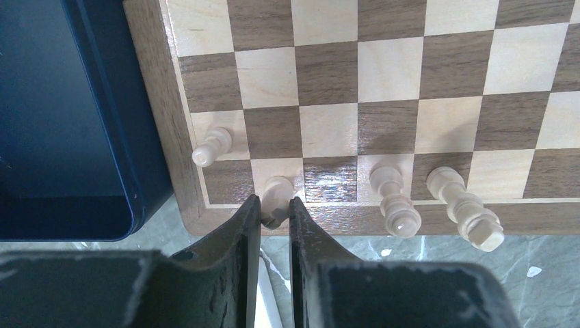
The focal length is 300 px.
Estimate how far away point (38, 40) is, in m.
0.18
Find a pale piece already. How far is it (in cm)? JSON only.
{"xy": [480, 229], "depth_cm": 12.0}
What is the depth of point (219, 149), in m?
0.15
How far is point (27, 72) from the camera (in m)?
0.19
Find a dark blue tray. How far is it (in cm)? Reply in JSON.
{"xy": [85, 184], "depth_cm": 22.1}
